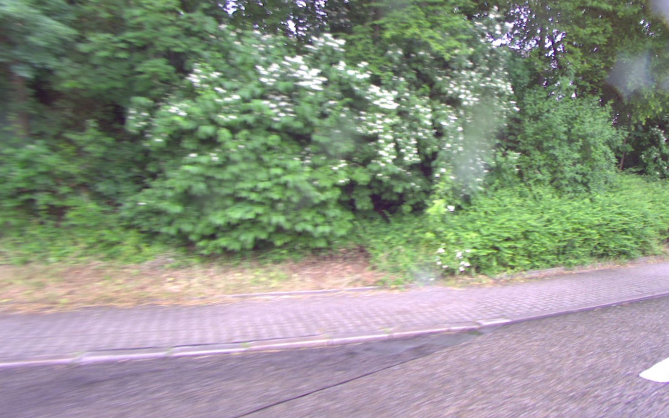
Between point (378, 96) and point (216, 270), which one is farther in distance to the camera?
point (216, 270)

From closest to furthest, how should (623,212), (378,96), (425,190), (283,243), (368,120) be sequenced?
(378,96) < (368,120) < (283,243) < (425,190) < (623,212)

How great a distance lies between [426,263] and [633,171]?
898 cm

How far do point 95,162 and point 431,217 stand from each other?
18.0 feet

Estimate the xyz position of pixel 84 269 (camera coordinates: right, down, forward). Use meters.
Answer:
(-3.55, 0.84, 7.44)

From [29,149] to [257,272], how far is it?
11.3ft

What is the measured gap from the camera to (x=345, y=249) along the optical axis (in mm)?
8284

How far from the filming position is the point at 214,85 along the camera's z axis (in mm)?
7355

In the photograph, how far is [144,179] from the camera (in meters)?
8.09

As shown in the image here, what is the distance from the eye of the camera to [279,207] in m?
7.59

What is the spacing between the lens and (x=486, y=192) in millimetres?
9417

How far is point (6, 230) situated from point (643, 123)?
49.5 ft

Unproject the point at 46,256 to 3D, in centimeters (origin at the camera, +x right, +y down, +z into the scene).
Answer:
(-419, 67, 765)

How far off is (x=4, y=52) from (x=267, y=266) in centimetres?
436

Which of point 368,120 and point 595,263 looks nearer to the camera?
point 368,120

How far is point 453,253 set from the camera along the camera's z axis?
308 inches

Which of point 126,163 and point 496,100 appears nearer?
point 126,163

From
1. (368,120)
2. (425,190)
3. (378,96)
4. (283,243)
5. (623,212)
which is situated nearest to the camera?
(378,96)

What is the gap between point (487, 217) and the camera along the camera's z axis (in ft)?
27.7

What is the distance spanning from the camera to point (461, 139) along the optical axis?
859 centimetres

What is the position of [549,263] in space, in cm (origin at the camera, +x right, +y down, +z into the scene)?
(408, 99, 898)

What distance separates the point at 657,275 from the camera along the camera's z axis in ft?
27.8

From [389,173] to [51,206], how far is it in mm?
5390
